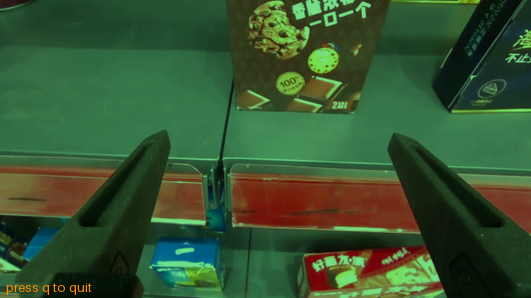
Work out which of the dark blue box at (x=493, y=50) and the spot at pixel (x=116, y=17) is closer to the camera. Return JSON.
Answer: {"result": "dark blue box at (x=493, y=50)"}
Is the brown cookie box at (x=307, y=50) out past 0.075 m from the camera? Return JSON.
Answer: {"result": true}
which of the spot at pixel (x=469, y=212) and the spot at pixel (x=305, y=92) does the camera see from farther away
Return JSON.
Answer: {"result": "spot at pixel (x=305, y=92)"}
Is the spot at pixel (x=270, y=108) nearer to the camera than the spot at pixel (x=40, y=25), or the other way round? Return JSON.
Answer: {"result": "spot at pixel (x=270, y=108)"}
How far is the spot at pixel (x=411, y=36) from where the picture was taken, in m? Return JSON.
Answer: {"result_m": 0.289}
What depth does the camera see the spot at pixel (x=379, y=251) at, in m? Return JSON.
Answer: {"result_m": 0.439}
